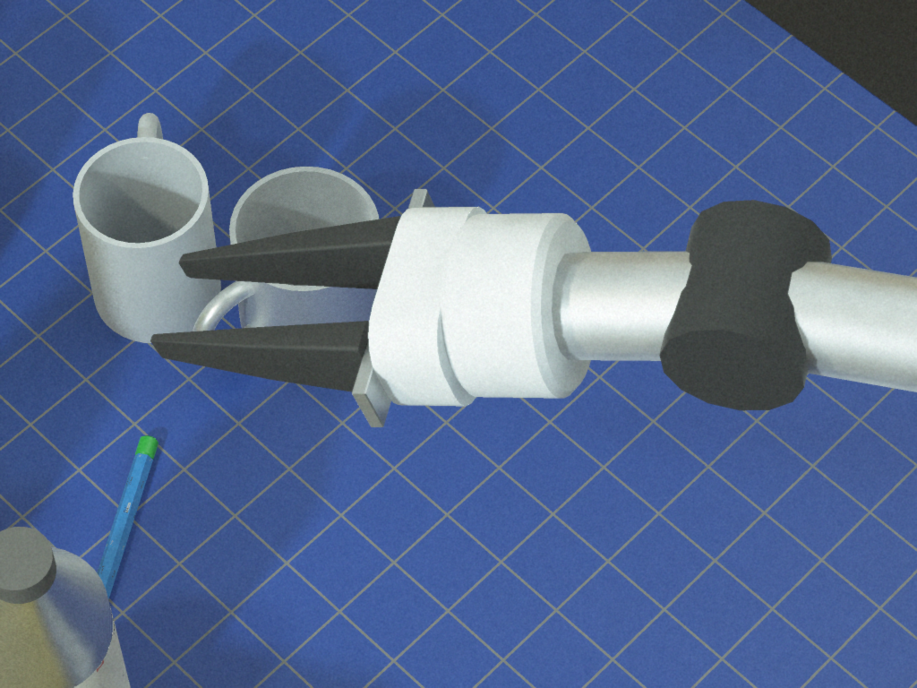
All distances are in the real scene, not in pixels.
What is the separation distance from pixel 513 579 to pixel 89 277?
0.887ft

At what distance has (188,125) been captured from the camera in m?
1.412

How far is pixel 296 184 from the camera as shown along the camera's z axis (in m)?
1.309

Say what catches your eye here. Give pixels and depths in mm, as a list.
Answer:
- mug (144, 210): 1346 mm

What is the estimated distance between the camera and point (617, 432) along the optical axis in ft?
4.308

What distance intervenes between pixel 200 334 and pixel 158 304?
29.1cm

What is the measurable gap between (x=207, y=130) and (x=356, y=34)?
105 mm

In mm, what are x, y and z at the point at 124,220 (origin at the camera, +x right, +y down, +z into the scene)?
(-176, -65, 1348)

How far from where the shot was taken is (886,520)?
128.8cm

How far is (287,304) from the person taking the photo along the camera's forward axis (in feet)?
4.183

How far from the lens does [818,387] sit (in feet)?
4.357

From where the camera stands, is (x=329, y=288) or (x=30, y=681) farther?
(x=329, y=288)

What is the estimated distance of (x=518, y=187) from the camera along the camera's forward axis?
4.568 ft

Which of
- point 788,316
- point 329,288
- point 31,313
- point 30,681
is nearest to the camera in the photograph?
point 788,316

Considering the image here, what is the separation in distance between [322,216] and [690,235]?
399 millimetres

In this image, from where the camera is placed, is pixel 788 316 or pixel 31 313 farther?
pixel 31 313

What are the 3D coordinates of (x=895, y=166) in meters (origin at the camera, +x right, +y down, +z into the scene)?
(0.240, -0.097, 1.402)

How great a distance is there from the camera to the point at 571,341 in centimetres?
96.6
